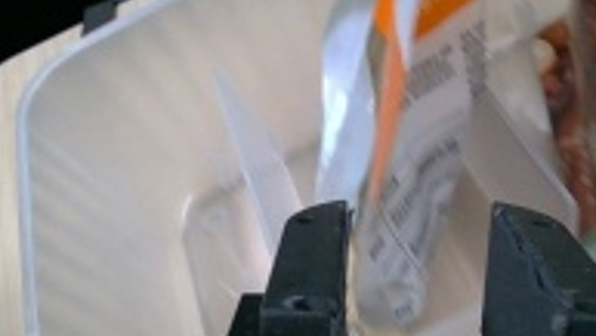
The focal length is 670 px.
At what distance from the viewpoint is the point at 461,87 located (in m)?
0.202

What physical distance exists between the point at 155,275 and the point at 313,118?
96 millimetres

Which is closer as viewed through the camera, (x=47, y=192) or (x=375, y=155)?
(x=375, y=155)

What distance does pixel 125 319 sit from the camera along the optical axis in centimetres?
23.0

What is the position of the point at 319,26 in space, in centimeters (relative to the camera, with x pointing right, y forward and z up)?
(0.9, 27.4, 5.7)

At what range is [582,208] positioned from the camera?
0.218 meters

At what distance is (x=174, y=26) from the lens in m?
0.257

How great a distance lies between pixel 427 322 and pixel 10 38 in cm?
90.6

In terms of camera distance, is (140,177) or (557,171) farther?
(140,177)

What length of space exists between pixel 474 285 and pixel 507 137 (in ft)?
0.222

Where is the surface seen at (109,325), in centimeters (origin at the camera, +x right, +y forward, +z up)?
(-6.0, 21.8, -5.1)

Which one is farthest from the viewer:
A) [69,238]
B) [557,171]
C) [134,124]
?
[134,124]

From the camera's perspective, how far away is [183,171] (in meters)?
0.302

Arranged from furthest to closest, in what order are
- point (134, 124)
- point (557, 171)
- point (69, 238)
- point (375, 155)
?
point (134, 124)
point (557, 171)
point (69, 238)
point (375, 155)

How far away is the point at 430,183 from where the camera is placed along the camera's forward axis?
20.5 cm

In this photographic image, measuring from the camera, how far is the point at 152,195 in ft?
0.962

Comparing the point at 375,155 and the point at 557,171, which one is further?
the point at 557,171

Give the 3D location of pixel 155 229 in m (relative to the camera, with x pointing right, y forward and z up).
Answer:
(-0.060, 0.292, -0.027)

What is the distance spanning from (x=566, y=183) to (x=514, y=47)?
0.082m

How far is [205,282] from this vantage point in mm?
288

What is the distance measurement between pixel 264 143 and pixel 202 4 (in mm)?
70

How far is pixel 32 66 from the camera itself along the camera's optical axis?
16.93 inches

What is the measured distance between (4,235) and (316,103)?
179mm
